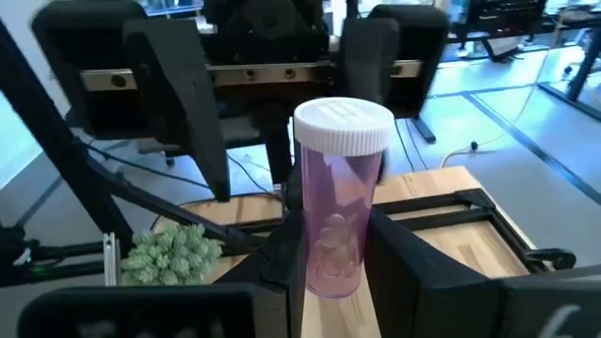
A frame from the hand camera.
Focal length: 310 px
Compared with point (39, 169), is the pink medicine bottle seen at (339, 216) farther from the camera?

No.

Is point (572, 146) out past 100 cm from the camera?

Yes.

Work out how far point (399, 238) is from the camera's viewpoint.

8.0 cm.

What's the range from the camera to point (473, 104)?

274.7 cm.

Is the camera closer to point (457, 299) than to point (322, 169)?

Yes.

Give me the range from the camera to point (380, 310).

8.1 cm.

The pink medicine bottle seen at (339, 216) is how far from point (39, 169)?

330.2 cm.

